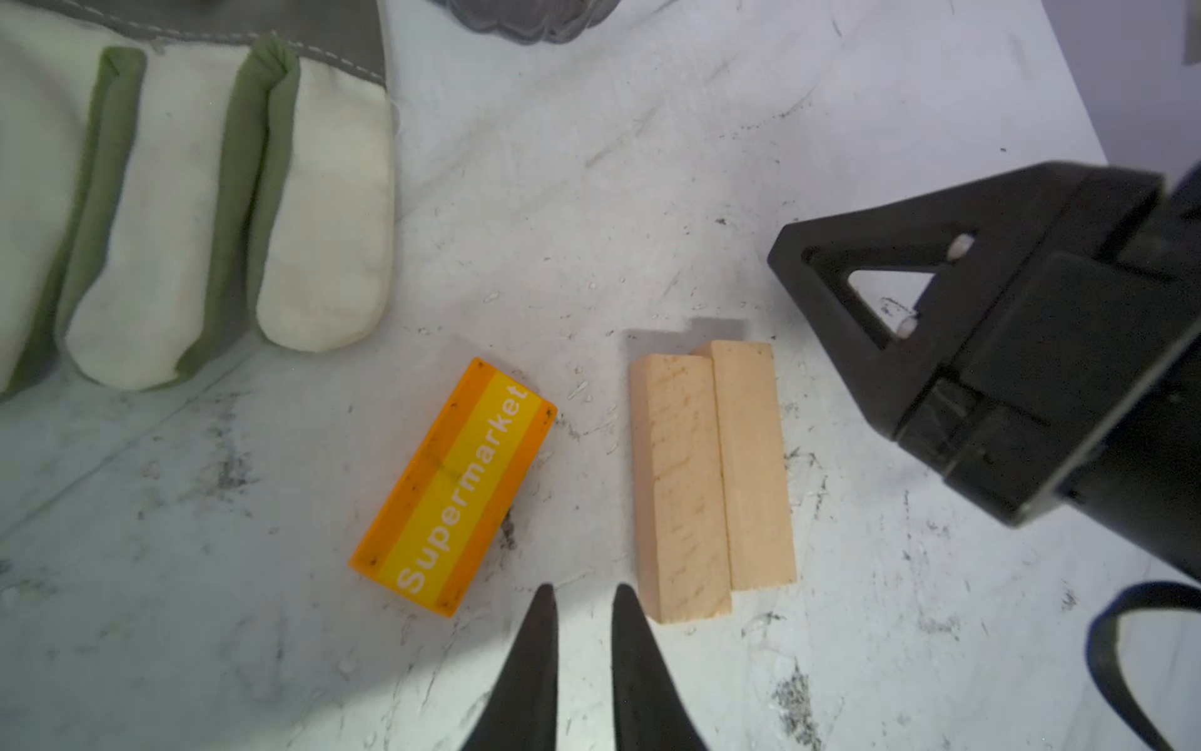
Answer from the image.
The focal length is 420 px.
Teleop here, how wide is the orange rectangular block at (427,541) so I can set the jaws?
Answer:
~1.1 inches
